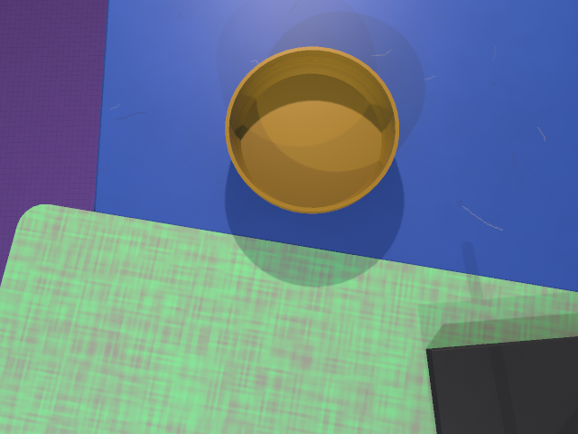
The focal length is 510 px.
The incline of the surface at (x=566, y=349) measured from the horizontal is 0 deg.
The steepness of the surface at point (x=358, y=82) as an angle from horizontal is 71 deg.
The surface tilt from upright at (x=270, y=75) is 15 deg.
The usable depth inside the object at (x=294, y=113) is 2 cm.
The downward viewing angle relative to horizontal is 79 deg.
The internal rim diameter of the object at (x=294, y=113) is 10 cm.
